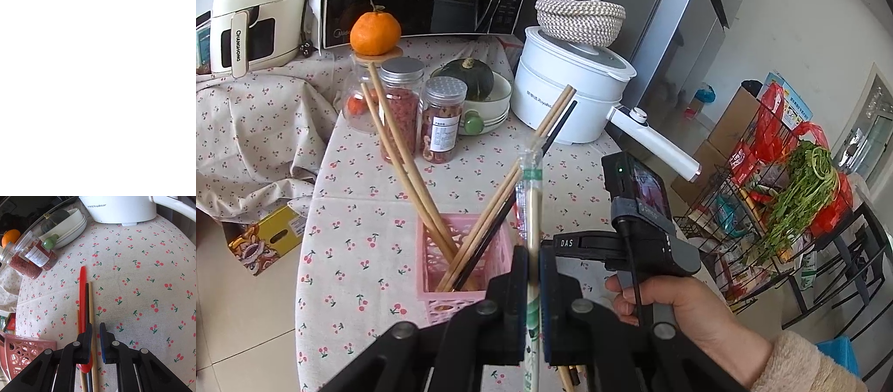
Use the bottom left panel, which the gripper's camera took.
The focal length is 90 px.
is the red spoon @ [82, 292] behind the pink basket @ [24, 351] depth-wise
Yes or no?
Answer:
yes
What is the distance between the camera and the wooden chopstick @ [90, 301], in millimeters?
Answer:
Depth: 143 millimeters.
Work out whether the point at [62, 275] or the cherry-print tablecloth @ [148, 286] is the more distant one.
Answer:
The point at [62, 275] is further away.
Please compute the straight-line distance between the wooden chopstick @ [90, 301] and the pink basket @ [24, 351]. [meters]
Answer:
It's about 0.127 meters.
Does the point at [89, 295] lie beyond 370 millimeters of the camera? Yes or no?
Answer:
no
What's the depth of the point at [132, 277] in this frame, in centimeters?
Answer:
Close to 13.8 centimeters.
